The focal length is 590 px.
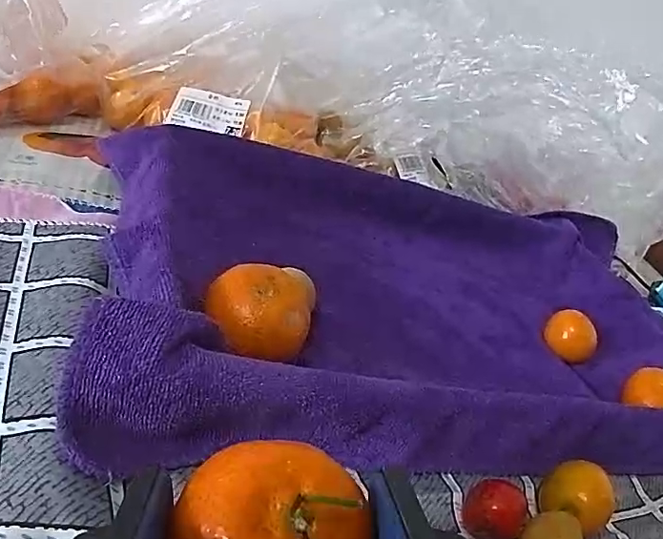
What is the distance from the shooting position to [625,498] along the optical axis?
9.88 inches

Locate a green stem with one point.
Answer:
[302,526]

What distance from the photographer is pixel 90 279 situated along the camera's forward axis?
228 millimetres

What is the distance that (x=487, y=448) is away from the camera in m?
0.216

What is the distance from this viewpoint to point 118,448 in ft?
0.530

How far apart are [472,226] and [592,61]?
6.08 inches

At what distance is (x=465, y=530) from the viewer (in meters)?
0.197

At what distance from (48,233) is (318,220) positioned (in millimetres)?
165

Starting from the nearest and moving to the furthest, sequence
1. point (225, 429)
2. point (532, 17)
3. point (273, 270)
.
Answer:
point (225, 429)
point (273, 270)
point (532, 17)

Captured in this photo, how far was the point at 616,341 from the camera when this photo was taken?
1.200 ft

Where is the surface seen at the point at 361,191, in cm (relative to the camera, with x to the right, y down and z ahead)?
(1.9, -5.0, 37.7)

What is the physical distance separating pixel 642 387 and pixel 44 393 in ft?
0.978

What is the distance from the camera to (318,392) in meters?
0.178

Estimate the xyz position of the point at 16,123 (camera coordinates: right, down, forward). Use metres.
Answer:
(-0.208, -0.104, 0.346)

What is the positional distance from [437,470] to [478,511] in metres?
0.025

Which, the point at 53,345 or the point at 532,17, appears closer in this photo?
the point at 53,345

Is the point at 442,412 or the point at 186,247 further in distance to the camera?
the point at 186,247

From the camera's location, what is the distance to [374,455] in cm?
19.8
